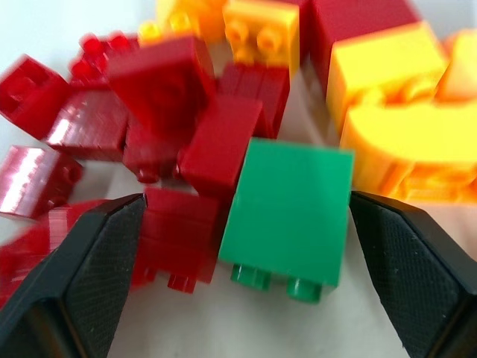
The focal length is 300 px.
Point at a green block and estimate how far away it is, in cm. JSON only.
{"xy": [287, 215], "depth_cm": 8.1}
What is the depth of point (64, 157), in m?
0.119
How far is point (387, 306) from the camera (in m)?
0.077
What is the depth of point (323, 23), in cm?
10.4
